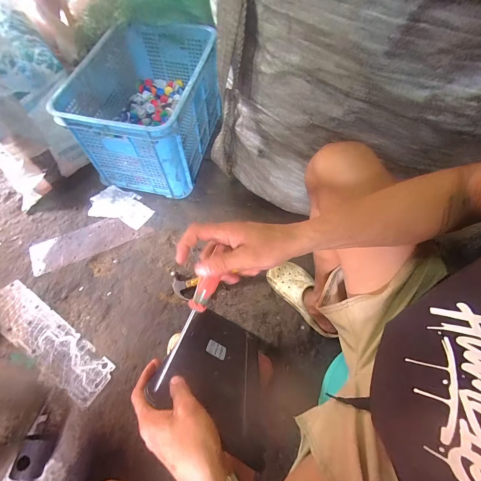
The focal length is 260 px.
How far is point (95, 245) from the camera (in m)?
0.844
